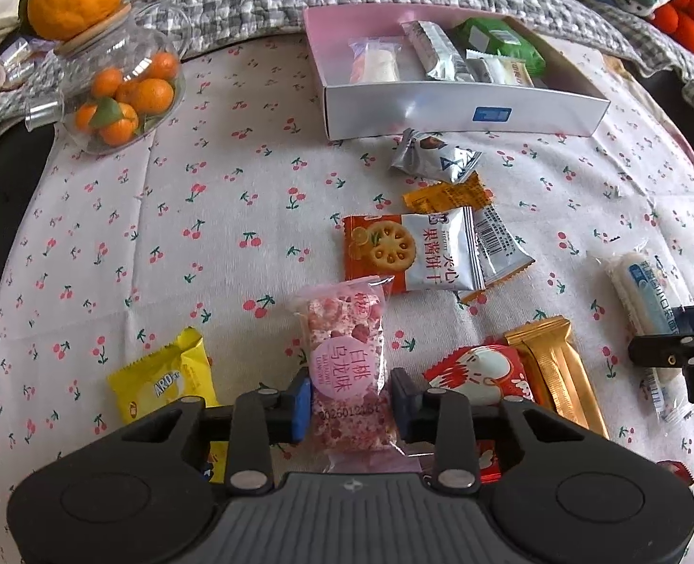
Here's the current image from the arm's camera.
how far away is the pink-lined white box seen at (464, 110) from the camera in this shot
Answer in centimetres. Just the number.
=> 22.4
Estimate the camera's range to the spot at (319, 416). Answer in centimetres. Just the number.
=> 13.1
Less than 40 centimeters from the camera: is that where the orange packet seen at (447, 195) is?
=> yes
Need to know how much deeper the biscuit pack seen at (407, 252) is than the yellow pack seen at (165, 380). Answer in centimetres. Just the number.
=> 3.3
What's the range from the camera to the pink peach-oolong snack bar seen at (348, 361) (centimetres)? Just the number.
=> 13.7
Estimate the distance that separates the red-white pack seen at (478, 371) and the spot at (319, 416). Answer in centimetres. Just the number.
=> 6.8
How far from the camera would you say the gold bar seen at (553, 371) is (centimetres)? Just the number.
=> 14.5
Depth ordering question: the spot at (461, 174) in front of the red-white pack seen at (478, 371) relative to the camera?
=> no
